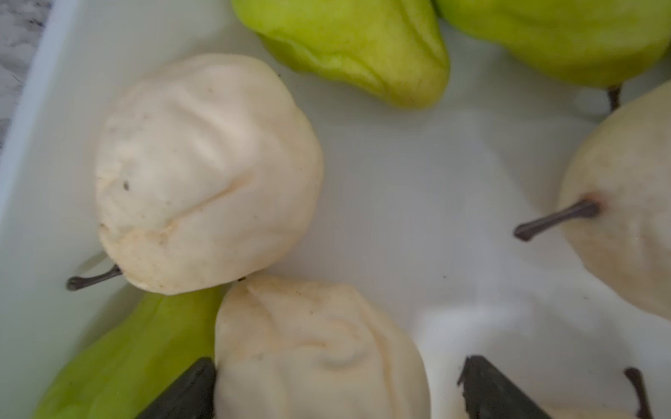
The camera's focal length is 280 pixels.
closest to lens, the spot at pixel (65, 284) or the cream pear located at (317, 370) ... The cream pear located at (317, 370).
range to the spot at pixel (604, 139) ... 8.0 cm.
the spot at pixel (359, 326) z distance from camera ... 8.9 cm.
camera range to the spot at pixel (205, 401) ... 8.7 cm.
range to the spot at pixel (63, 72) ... 8.1 cm.
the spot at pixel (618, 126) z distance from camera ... 7.9 cm.
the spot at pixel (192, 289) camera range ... 9.4 cm.
